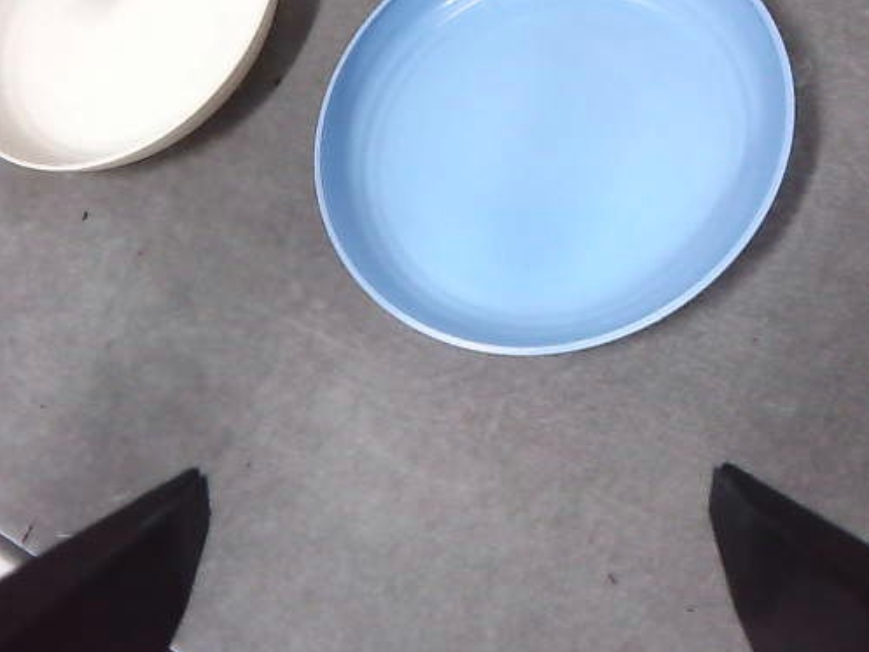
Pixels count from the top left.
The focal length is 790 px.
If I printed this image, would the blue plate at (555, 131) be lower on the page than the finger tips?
no

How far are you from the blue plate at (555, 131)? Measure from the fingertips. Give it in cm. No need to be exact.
approximately 25 centimeters

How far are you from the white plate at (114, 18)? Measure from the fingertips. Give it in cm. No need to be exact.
approximately 41 centimeters

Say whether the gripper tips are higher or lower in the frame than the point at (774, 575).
higher

